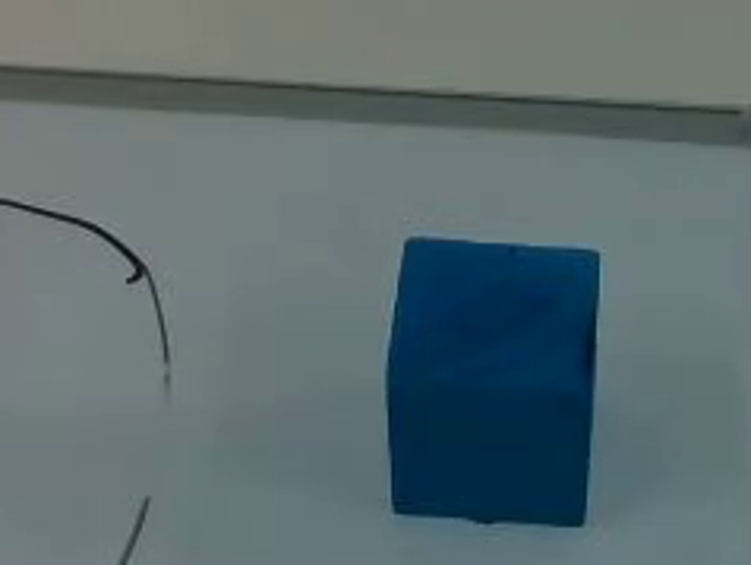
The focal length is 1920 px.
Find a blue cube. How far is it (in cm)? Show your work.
Position in the image: (500, 320)
Opposite edges: (482, 522), (499, 245)
Apparent size = √((499 − 482)² + (522 − 245)²) = 278 px
Real size ≈ 6.8 cm
Distance = focal length × real size / apparent size = 1920 × 6.8 / 278 = 47.0 cm
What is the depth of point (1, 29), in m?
0.616
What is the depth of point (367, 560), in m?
0.470
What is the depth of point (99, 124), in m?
0.579
